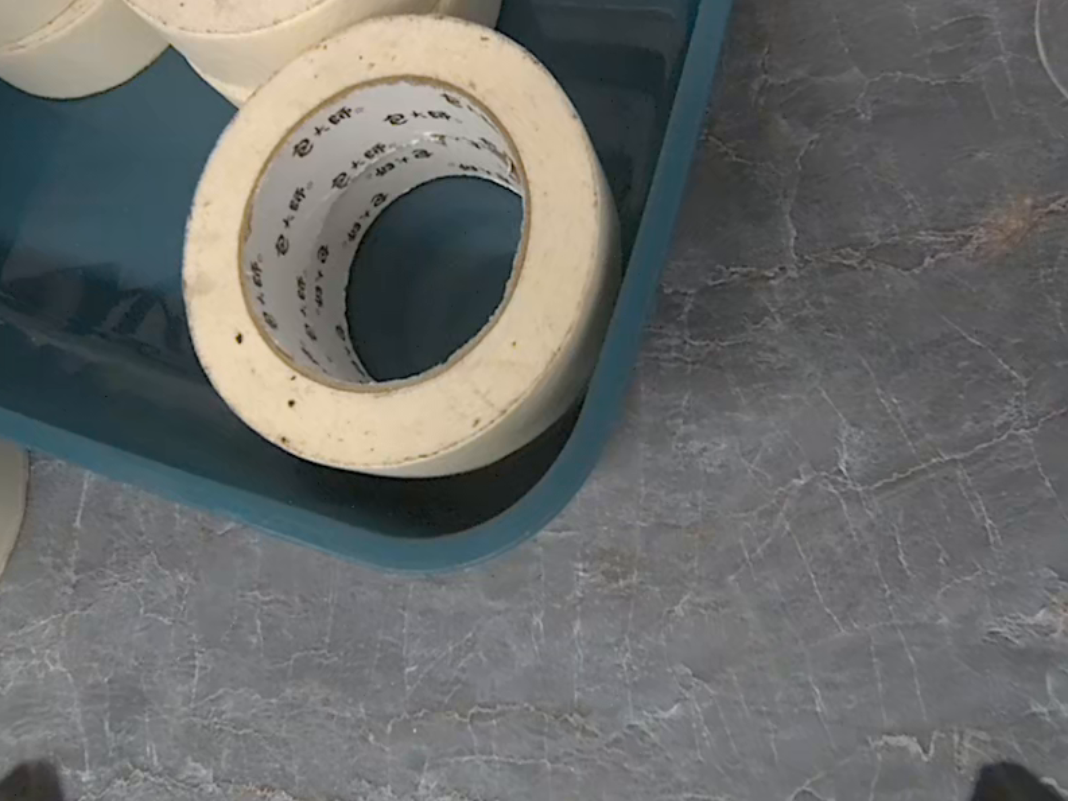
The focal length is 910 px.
> What's the actual width across the roll near column 412, row 101?
I'd put it at 118mm.
> depth from camera for the roll near column 412, row 101
The camera is 255mm from the roll near column 412, row 101.
